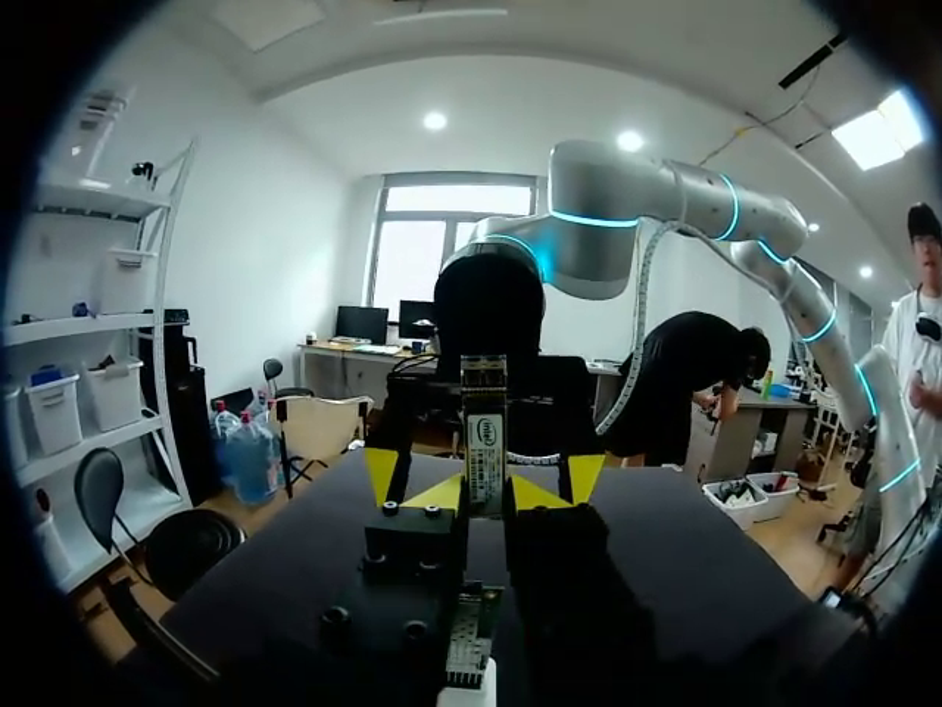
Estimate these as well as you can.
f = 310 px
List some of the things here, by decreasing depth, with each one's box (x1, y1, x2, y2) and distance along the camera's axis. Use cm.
black computer monitor: [334, 306, 389, 345], 289.5 cm
wooden desk: [299, 342, 621, 423], 284.2 cm
black chair: [263, 358, 315, 398], 189.0 cm
beige chair: [269, 396, 374, 499], 117.1 cm

